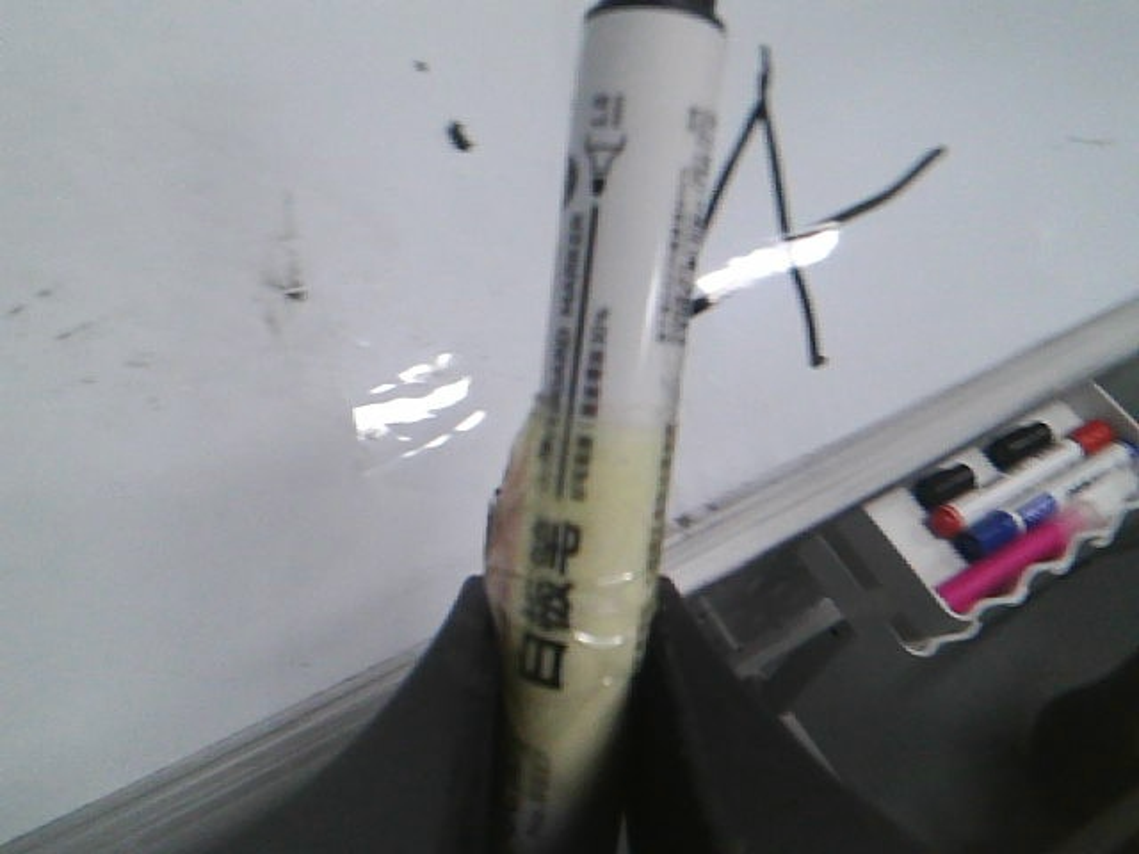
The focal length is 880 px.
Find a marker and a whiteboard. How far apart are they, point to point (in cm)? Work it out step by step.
Marker: pixel (575, 538), depth ~ 9.4 cm
Whiteboard: pixel (274, 294), depth ~ 18.0 cm
Gap across the image ~ 7.1 cm
Depth gap = 18.0 - 9.4 = 8.6 cm
Total distance = sqrt(gap across the image**2 + depth gap**2) = sqrt(7.1**2 + 8.6**2) = 11.2 cm
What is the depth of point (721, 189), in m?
0.234
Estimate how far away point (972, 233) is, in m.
0.282
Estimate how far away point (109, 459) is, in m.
0.167
